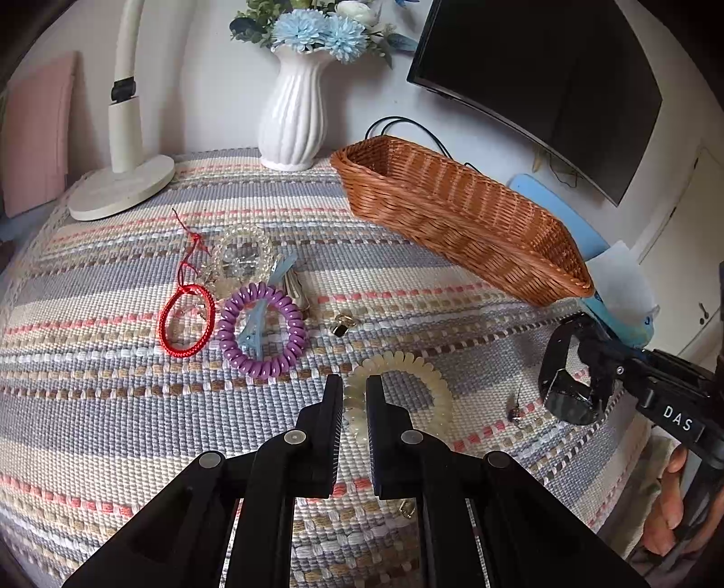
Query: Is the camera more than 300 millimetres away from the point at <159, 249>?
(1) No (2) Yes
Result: (1) No
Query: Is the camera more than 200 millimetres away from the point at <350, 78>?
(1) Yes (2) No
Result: (1) Yes
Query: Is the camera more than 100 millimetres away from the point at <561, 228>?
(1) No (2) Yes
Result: (2) Yes
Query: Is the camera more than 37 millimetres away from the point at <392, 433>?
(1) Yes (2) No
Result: (1) Yes
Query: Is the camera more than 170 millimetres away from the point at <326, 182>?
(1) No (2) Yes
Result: (2) Yes
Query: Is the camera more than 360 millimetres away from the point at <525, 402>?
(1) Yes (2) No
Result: (2) No
